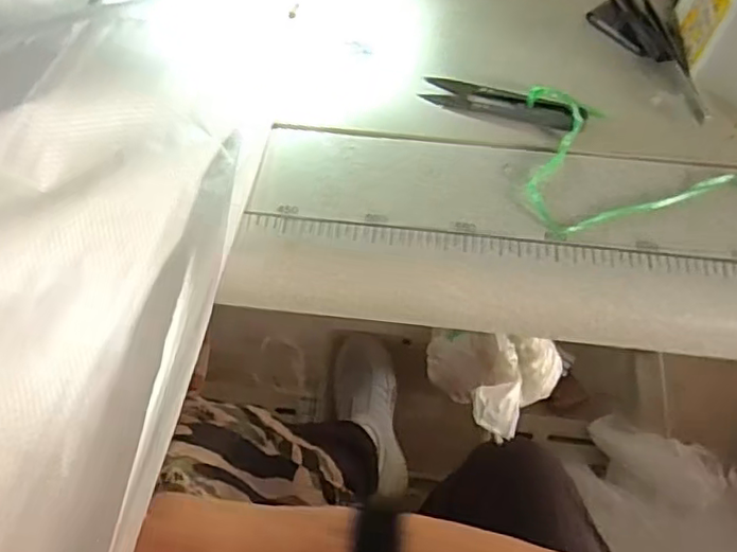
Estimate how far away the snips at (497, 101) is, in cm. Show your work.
Edges: (420, 95), (573, 124)
True span ≈ 9.7 cm
Span in pixels = sqrt((573 - 420)^2 + (124 - 95)^2) = 156 px
Focal length ≈ 660 px
Depth = focal length * true span / span in pixels = 660 * 9.7 / 156 = 41.0 cm
